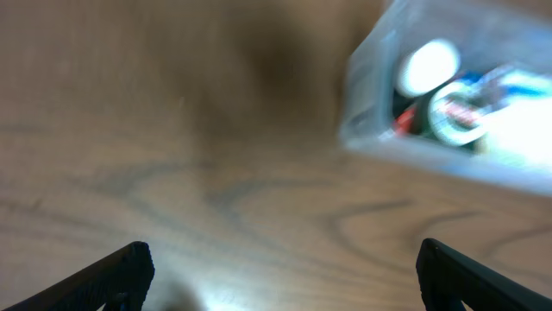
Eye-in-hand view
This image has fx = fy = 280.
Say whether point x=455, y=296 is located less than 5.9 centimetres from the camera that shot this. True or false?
false
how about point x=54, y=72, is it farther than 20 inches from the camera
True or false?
false
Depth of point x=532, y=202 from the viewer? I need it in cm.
33.7 centimetres
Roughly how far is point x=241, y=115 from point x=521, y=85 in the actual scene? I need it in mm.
280 millimetres
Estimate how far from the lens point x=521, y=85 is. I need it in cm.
27.6 centimetres
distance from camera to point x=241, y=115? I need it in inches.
10.9 inches
